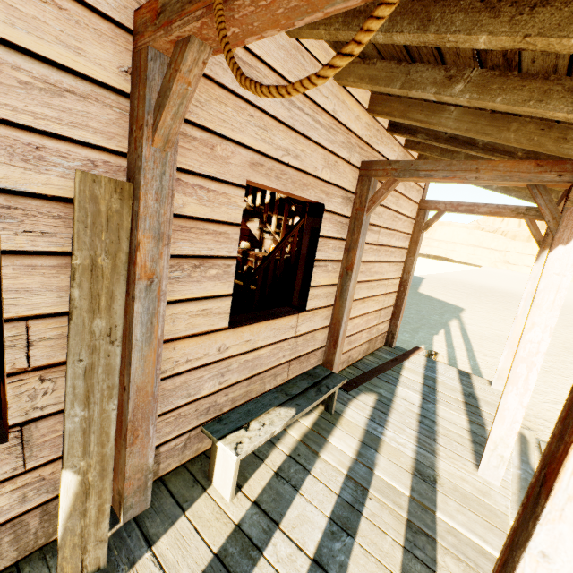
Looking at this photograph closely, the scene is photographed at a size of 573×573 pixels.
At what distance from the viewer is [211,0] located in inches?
38.4

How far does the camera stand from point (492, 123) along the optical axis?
238cm

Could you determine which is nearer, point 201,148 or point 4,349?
point 4,349

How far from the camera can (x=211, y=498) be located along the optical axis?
6.71ft

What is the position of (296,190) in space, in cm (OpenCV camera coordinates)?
(9, -84, 250)

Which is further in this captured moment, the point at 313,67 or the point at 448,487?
the point at 448,487

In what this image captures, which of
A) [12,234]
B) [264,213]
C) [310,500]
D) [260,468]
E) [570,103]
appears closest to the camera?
[12,234]

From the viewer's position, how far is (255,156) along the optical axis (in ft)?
6.77

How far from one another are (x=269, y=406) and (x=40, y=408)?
1.55 metres

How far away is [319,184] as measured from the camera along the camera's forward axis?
2727 mm

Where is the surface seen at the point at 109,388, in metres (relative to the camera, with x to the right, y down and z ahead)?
(-0.91, 0.52, 1.47)

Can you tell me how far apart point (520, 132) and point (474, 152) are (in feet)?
2.34

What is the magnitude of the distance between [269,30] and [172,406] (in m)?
2.19

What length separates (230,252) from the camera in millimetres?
2109

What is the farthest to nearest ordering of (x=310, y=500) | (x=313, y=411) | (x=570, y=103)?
(x=313, y=411) → (x=310, y=500) → (x=570, y=103)

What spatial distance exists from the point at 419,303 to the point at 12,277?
1371 centimetres

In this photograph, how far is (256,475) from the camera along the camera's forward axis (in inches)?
89.9

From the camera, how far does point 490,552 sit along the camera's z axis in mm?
2010

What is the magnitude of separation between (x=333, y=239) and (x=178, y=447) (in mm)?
2423

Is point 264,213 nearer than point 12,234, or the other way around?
point 12,234

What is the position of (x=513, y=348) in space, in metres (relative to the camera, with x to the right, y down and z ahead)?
(3.46, 0.95, 4.36)

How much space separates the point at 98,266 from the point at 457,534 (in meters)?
2.98

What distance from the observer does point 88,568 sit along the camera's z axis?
151cm
